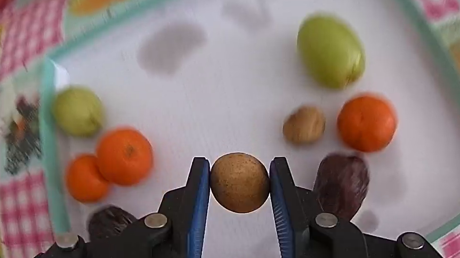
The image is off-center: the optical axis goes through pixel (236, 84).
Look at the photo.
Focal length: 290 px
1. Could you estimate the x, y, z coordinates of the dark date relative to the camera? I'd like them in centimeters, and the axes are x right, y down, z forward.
(5.4, 4.9, 13.7)
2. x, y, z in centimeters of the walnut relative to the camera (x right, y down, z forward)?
(3.8, 1.9, 16.3)
